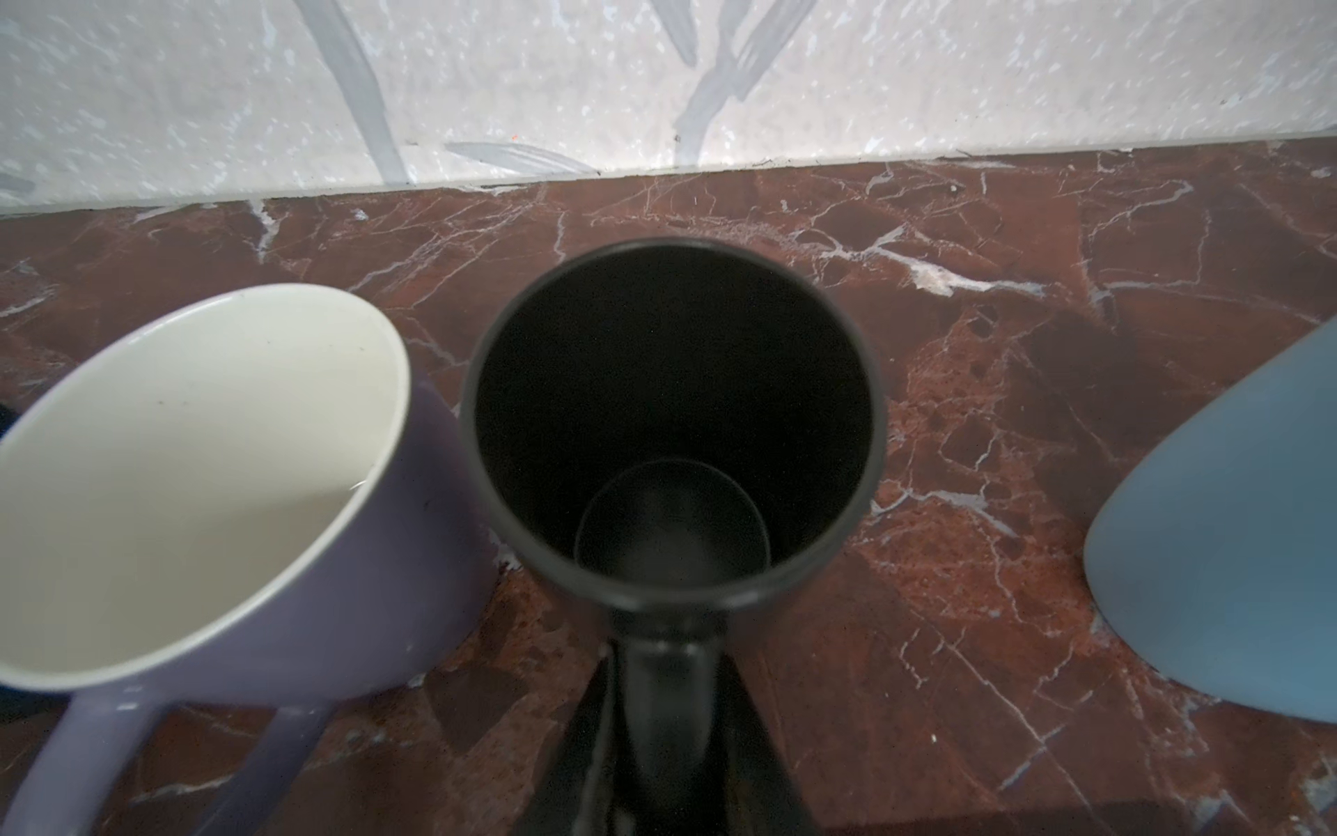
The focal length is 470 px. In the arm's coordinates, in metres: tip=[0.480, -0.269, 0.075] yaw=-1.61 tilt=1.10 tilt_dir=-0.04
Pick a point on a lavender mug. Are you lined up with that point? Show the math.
Lavender mug: pixel (164, 587)
Where the gripper would land if lowered vertically: (666, 680)
Gap right in the picture ≈ -0.121 m
Gap up in the picture ≈ 0.020 m
Picture right, in the arm's axes = (cos(yaw), sin(yaw)) = (cos(-1.61), sin(-1.61)) = (-0.039, -0.999)
Picture up, in the arm's axes = (-sin(yaw), cos(yaw)) = (0.999, -0.039)
Move = gap right × picture right + gap up × picture up = -0.121 × (-0.039, -0.999) + 0.020 × (0.999, -0.039) = (0.025, 0.120) m
Goal = tip + move = (0.480, -0.269) + (0.025, 0.120) = (0.505, -0.149) m
Length of the move = √(0.025² + 0.120²) = 0.123 m
Lined up (within 0.02 m)? 0.123 ≥ 0.02, so no
